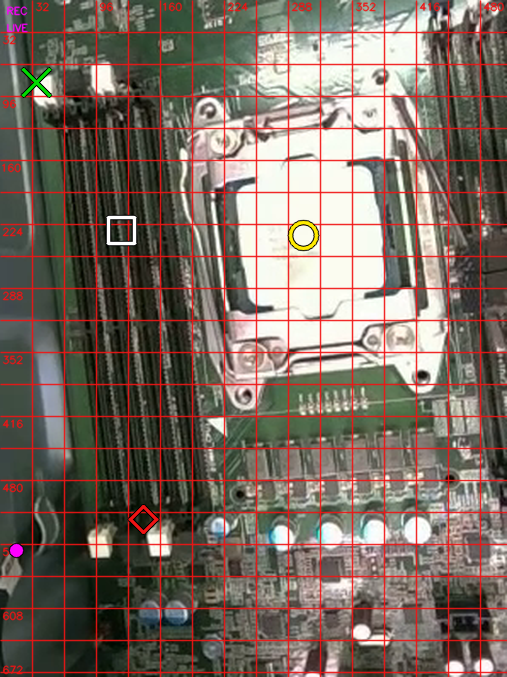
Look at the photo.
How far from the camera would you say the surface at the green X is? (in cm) Looks like 21.2 cm.
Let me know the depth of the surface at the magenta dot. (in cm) I'd say 19.8 cm.
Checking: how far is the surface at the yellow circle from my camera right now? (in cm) Estimated at 20.8 cm.
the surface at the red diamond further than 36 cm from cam Nope.
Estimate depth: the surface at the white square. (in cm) Estimated at 22.6 cm.
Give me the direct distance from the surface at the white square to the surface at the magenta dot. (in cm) Estimated: 10.6 cm.
